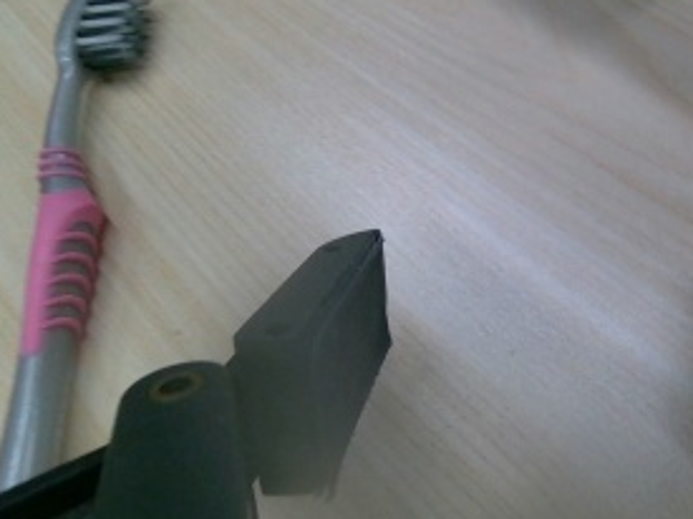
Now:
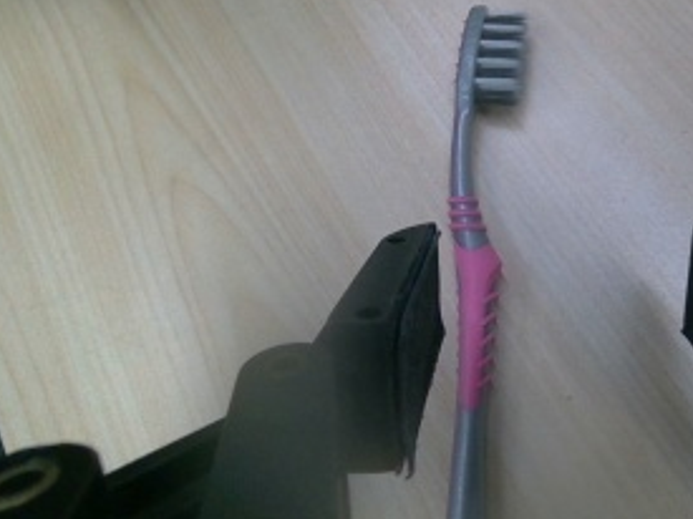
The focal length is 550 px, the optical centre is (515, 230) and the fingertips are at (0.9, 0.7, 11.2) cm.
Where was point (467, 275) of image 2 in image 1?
[44, 217]
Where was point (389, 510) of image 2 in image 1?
out of view
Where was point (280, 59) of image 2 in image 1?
out of view
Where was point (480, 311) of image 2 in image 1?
[52, 249]
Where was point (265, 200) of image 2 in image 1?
out of view
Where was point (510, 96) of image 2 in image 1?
[123, 56]
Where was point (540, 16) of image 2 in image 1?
out of view
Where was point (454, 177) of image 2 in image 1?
[49, 131]
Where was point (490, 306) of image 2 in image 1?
[67, 244]
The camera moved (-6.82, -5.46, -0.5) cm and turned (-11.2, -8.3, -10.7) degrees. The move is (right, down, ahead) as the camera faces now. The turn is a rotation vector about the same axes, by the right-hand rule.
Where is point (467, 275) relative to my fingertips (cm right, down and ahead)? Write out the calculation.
In image 1: (44, 217)
Lens distortion: small
With the camera's turn undone = (44, 217) rotated by (11.2, 8.3, 10.7) degrees = (172, 40)
Disparity in x = 172 - 467 = -295 px
Pixels from centre = 172 - 515 = -343 px
Depth = (focal length * move right - pixels from centre * move ahead) / disparity = (550 * (-6.82) - (-343) * (-0.5)) / (-295) = (-3751 - 171.5) / (-295) = -3922.5 / (-295) = 13.3 cm
Right of the camera = (x - centre x) * depth / focal length = (467 - 515) * 13.3 / 550 = -1.2 cm
Down from the camera = (y - centre y) * depth / focal length = (275 - 230) * 13.3 / 550 = 1.1 cm
Offset = (right, down, depth) - fingertips = (-1.2, 1.1, 13.3) - (0.9, 0.7, 11.2) = (-2.1, 0.4, 2.1) cm
Between the fingers? no
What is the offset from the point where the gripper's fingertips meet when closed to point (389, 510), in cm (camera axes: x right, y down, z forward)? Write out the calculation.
In image 1: out of view, so can't triangulate
Depth: about 12.9 cm
Right of the camera = (x - centre x) * depth / focal length = (389 - 515) * 12.9 / 550 = -3.0 cm
Down from the camera = (y - centre y) * depth / focal length = (510 - 230) * 12.9 / 550 = 6.6 cm
Offset = (right, down, depth) - fingertips = (-3.0, 6.6, 12.9) - (0.9, 0.7, 11.2) = (-3.9, 5.9, 1.7) cm
Between the fingers? no
